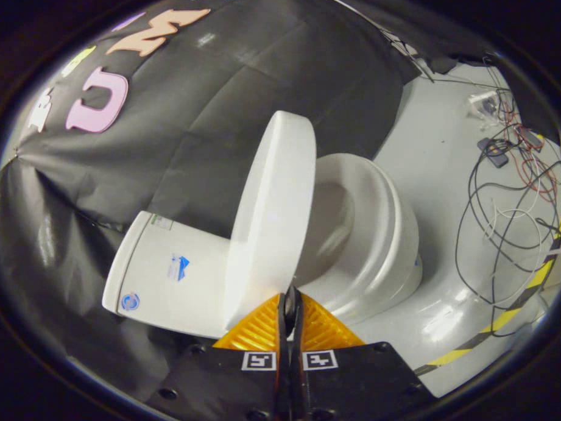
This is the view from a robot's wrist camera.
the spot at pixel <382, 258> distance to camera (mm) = 184
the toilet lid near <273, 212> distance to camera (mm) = 125
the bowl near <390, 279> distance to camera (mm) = 190
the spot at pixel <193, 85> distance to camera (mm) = 465
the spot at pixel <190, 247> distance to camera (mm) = 462
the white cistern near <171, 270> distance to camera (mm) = 387
